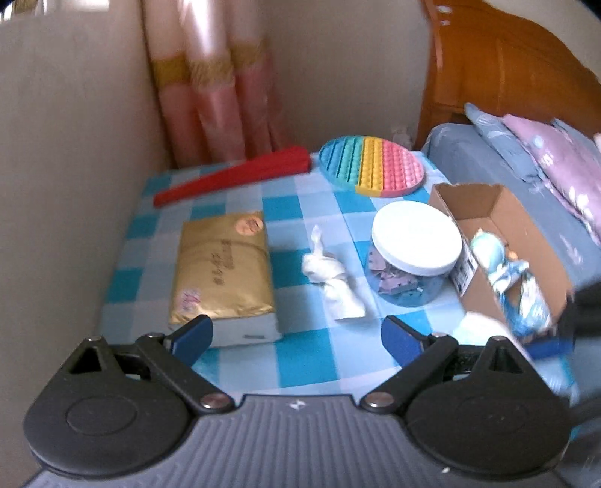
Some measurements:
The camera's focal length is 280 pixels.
If I drew a straight line from the spot at <307, 92> to the spot at <115, 453>, how long would it be (inches)? Reply in plain English.

Around 49.2 inches.

Which one's further back, the spot at <227, 103> or the spot at <452, 359>? Reply in plain English.

Farther: the spot at <227, 103>

How much distance separates the camera from the spot at <346, 357> (inches)? Reply in plain English.

Its depth is about 10.3 inches.

The spot at <115, 453> or the spot at <441, 229>, farther from camera? Reply in plain English.

The more distant is the spot at <441, 229>.

